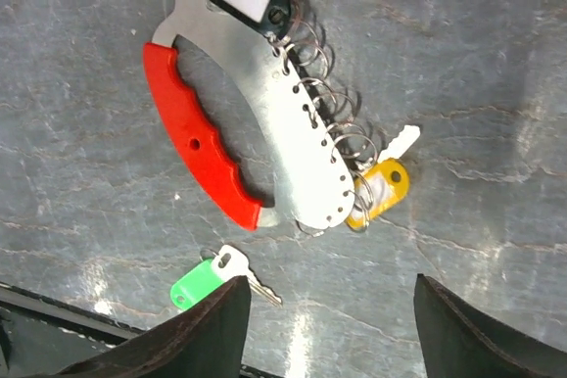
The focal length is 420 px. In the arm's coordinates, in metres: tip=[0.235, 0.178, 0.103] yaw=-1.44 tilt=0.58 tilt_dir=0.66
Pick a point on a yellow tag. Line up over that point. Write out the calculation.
Yellow tag: at (386, 176)
Where the gripper would land: (381, 212)
Error right in the picture ~ 0.001 m
Error up in the picture ~ 0.019 m
Picture right, in the arm's axes = (cos(yaw), sin(yaw)) = (cos(-1.44), sin(-1.44)) = (0.130, -0.991)
Picture up, in the arm's axes = (-sin(yaw), cos(yaw)) = (0.991, 0.130)
Move = error right * picture right + error up * picture up = 0.001 * (0.130, -0.991) + 0.019 * (0.991, 0.130) = (0.019, 0.001) m
Goal = tip + move = (0.235, 0.178) + (0.019, 0.001) = (0.254, 0.179) m
Distance to move = sqrt(0.019**2 + 0.001**2) = 0.019 m
Already lined up (within 0.02 m)? 0.019 < 0.02, so yes
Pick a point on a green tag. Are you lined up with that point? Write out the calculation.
Green tag: at (202, 281)
Where the gripper would land: (381, 212)
Error right in the picture ~ -0.122 m
Error up in the picture ~ -0.064 m
Picture right, in the arm's axes = (cos(yaw), sin(yaw)) = (cos(-1.44), sin(-1.44)) = (0.130, -0.991)
Picture up, in the arm's axes = (-sin(yaw), cos(yaw)) = (0.991, 0.130)
Move = error right * picture right + error up * picture up = -0.122 * (0.130, -0.991) + (-0.064) * (0.991, 0.130) = (-0.079, 0.113) m
Goal = tip + move = (0.235, 0.178) + (-0.079, 0.113) = (0.156, 0.291) m
Distance to move = sqrt((-0.079)**2 + 0.113**2) = 0.138 m
Lined up (within 0.02 m)? 0.138 >= 0.02, so no
